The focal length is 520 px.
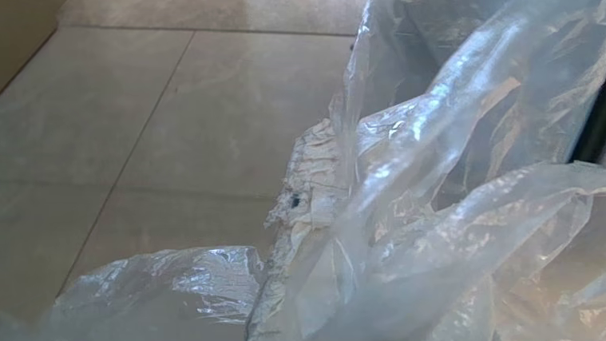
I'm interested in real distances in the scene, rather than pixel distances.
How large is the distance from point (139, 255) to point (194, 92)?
0.48 m

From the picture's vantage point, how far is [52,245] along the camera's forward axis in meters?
0.93

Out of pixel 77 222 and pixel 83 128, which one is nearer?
pixel 77 222

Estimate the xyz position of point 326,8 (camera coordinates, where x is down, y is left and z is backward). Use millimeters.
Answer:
(-481, -69, -1536)

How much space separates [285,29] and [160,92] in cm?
41.0

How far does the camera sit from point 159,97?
4.066ft

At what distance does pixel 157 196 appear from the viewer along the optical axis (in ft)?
3.31

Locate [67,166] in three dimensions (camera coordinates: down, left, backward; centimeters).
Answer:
(-0.8, 49.0, -107.5)

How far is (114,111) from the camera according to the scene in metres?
1.20

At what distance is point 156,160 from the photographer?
1081mm

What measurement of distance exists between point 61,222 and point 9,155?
0.851ft

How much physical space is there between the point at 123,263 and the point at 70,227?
14.8 centimetres

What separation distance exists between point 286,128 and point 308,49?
331mm

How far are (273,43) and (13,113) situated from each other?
0.66 m

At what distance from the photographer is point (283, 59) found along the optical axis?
1.34 metres

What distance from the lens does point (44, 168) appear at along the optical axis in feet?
3.52

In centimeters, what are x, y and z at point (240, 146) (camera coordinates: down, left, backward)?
(-5.1, 13.4, -110.7)

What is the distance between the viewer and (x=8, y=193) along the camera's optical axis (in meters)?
1.02

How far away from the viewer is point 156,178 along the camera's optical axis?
1.04 meters
